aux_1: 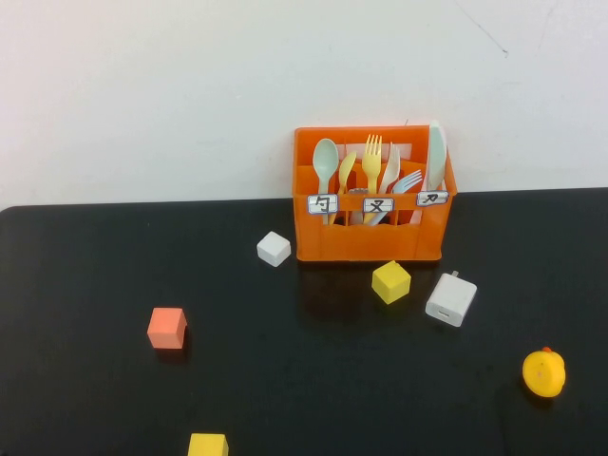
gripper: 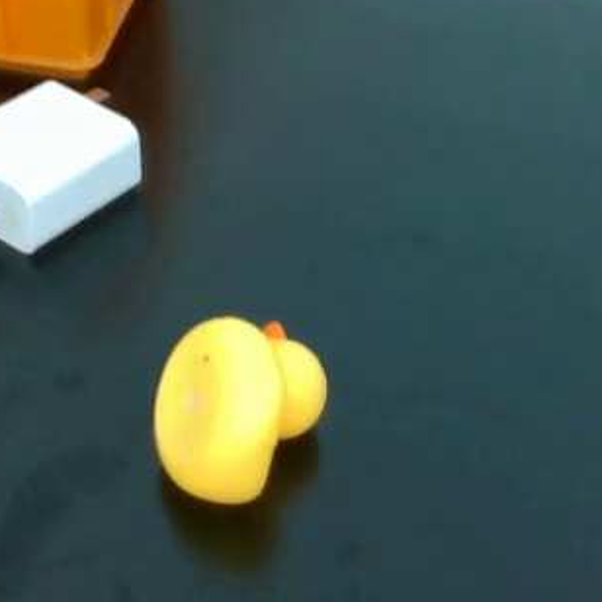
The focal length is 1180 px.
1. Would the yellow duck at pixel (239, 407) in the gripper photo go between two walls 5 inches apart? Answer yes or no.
yes
